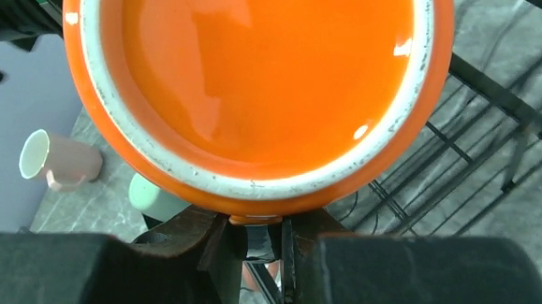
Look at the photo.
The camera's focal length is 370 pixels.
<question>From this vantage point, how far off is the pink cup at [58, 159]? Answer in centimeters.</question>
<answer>around 59.7 centimeters</answer>
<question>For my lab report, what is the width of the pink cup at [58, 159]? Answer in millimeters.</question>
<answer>around 91 millimeters</answer>
